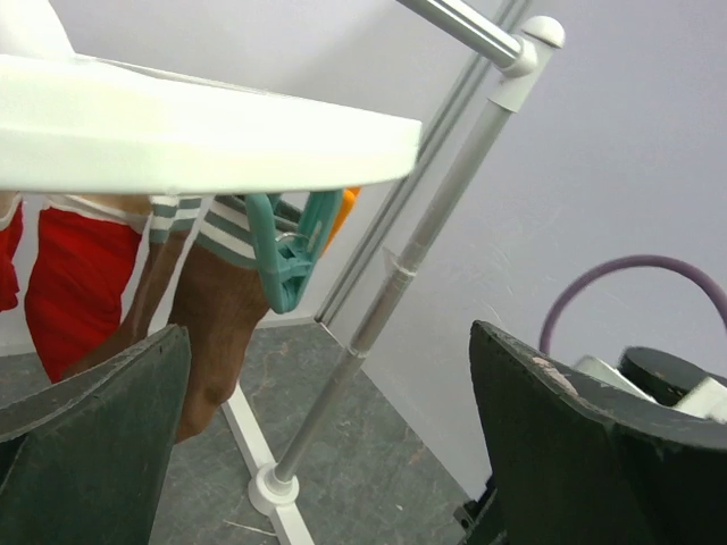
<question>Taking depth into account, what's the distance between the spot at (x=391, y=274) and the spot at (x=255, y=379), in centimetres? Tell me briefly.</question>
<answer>Measured point to point, the spot at (x=391, y=274) and the spot at (x=255, y=379) are 40.3 centimetres apart.</answer>
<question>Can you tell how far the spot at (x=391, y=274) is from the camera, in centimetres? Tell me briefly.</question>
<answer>The estimated depth of the spot at (x=391, y=274) from the camera is 44.5 centimetres.</answer>
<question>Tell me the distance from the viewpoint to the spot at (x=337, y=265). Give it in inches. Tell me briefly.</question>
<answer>The spot at (x=337, y=265) lies at roughly 37.6 inches from the camera.</answer>
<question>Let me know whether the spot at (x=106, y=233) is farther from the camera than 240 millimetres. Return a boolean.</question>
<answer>true</answer>
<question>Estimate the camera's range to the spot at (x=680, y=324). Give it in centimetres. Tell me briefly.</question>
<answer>Relative to the camera, the spot at (x=680, y=324) sits at a depth of 65.5 centimetres.</answer>
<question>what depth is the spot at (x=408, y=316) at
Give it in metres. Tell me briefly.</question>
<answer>The z-distance from the camera to the spot at (x=408, y=316) is 0.910 metres.</answer>
